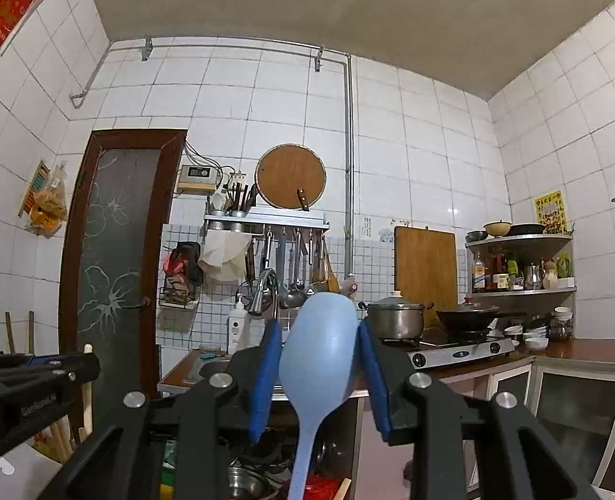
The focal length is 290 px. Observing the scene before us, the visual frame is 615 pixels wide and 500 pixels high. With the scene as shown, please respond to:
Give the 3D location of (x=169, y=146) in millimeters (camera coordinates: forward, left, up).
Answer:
(1404, 755, 560)

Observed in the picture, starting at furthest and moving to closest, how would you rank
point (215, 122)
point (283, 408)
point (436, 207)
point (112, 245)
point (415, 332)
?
point (436, 207) > point (215, 122) > point (112, 245) > point (415, 332) > point (283, 408)

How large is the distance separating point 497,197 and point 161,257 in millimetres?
2220

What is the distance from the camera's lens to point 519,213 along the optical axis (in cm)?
174.3

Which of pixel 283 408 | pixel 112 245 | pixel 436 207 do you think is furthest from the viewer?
pixel 436 207

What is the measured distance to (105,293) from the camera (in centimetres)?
124.3

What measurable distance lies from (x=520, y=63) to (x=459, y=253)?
5.318ft

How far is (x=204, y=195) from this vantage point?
1397 mm

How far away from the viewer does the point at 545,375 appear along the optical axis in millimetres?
910

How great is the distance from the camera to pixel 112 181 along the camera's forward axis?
133.0 cm

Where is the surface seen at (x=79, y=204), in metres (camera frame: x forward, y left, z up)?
(1.256, 1.272, 0.246)

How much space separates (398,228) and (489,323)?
71.0 cm

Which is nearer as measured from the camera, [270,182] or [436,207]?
[270,182]

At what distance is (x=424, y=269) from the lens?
1.554 meters

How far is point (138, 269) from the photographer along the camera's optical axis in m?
1.293

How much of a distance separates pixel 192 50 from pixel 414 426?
7.092ft

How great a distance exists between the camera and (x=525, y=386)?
0.970 m

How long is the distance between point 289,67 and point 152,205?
119.6cm

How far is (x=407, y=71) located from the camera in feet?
6.075

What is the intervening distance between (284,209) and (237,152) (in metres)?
0.406

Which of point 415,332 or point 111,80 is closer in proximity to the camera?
point 415,332

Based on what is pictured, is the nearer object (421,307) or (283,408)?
(283,408)

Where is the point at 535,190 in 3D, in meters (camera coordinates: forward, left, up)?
(1.591, -1.607, 0.421)
